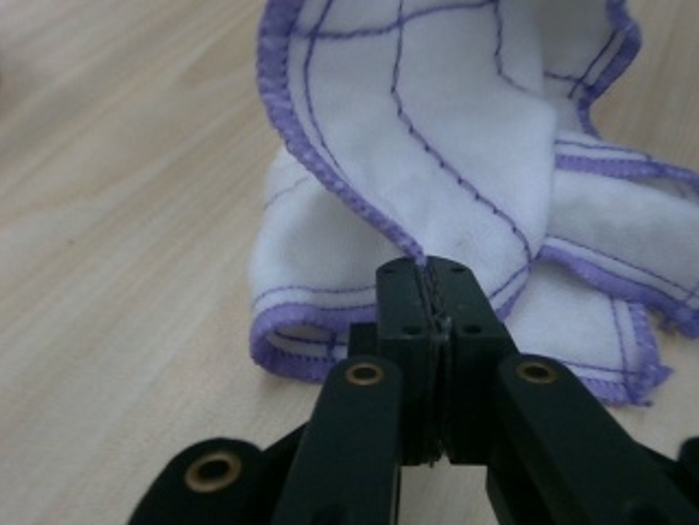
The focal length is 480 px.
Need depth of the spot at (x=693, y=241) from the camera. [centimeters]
The depth is 11.5 cm.
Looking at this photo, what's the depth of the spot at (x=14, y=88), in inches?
The depth is 6.6 in.
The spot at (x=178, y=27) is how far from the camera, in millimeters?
About 192 mm from the camera.
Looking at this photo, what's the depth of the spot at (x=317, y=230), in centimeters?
11.0 cm from the camera.
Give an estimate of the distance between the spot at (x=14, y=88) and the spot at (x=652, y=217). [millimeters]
It's about 203 mm.
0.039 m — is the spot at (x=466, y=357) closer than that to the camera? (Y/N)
N
